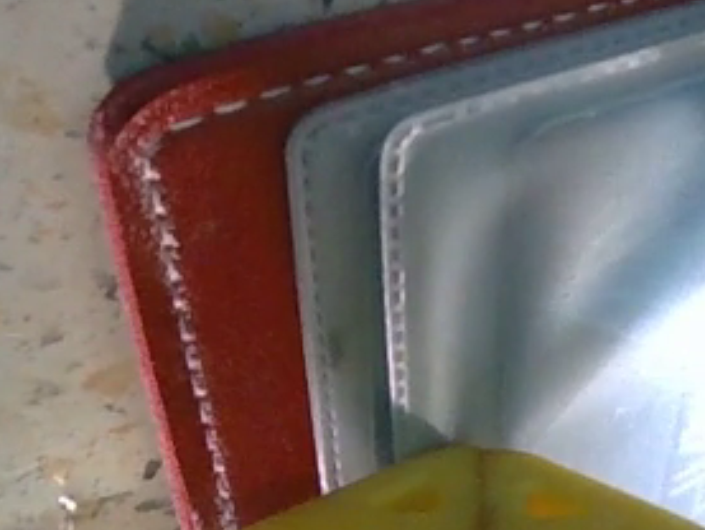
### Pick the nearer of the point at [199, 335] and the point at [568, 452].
point at [199, 335]

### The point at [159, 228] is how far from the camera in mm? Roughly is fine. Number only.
69

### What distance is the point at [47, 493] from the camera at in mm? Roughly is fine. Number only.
85

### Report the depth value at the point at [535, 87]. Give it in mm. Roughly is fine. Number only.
73

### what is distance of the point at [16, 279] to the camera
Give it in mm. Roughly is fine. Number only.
71

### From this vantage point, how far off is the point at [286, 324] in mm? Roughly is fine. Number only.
79

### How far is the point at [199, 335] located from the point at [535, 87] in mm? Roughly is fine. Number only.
31

